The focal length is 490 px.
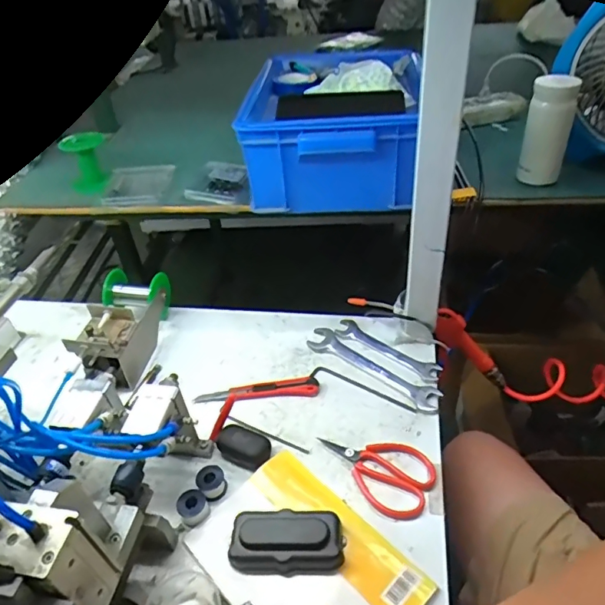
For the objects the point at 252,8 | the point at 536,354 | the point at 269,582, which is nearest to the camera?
the point at 269,582

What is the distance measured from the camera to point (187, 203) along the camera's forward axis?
70.9 cm

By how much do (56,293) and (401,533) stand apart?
1.754m

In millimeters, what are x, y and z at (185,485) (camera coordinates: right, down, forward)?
(-128, 200, 539)

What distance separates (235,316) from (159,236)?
138.4cm

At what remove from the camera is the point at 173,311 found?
75.5cm

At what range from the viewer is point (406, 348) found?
664 mm

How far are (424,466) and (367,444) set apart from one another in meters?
0.066

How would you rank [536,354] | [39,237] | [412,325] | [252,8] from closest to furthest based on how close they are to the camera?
[412,325], [536,354], [252,8], [39,237]

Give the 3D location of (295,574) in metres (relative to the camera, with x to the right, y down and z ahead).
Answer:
(-0.007, 0.252, 0.457)

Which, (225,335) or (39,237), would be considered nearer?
(225,335)

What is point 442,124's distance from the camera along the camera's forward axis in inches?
18.76

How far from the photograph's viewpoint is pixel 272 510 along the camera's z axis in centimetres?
48.9

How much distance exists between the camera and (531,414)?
112.1 cm

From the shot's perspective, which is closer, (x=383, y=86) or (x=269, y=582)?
(x=269, y=582)

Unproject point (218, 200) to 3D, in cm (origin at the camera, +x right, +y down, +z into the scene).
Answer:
(-12.0, -14.6, 70.6)

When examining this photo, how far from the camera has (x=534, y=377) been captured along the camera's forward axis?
110.2cm

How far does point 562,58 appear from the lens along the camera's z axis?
0.695m

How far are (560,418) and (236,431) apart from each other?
888 millimetres

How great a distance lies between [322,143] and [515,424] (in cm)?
84.3

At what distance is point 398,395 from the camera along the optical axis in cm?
61.0

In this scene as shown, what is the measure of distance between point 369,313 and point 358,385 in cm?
12.0
